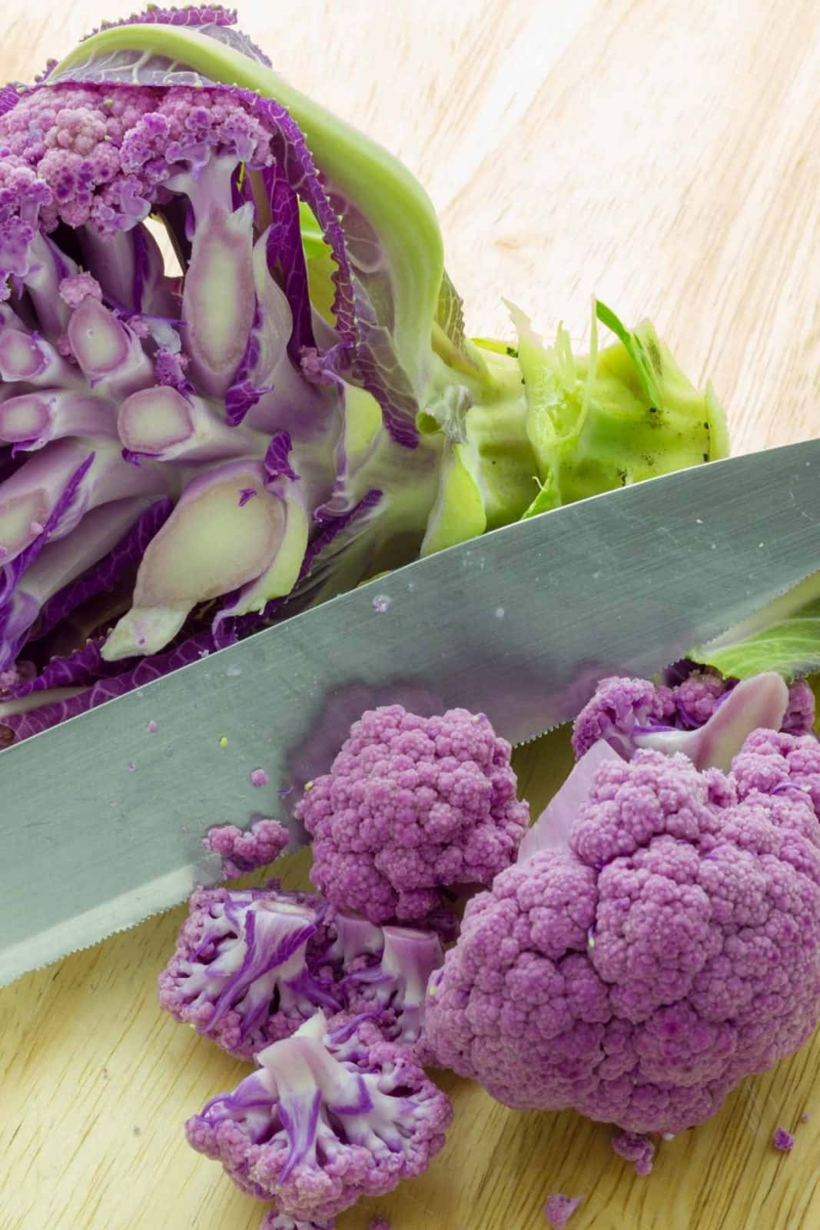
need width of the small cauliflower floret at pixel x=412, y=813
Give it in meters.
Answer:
It's about 0.041 meters across.
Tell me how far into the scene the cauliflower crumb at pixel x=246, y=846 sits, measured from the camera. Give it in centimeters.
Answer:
The camera is 40.4 centimeters from the cauliflower crumb at pixel x=246, y=846.
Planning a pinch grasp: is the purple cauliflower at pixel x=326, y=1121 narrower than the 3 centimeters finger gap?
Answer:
No.
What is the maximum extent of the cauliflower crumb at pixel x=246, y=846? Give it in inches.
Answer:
About 0.6 inches, I think.
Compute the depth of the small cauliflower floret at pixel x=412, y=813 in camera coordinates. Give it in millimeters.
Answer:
About 388 millimeters from the camera.
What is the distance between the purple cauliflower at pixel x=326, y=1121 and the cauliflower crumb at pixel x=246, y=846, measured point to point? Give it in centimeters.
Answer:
Close to 5.4 centimeters.
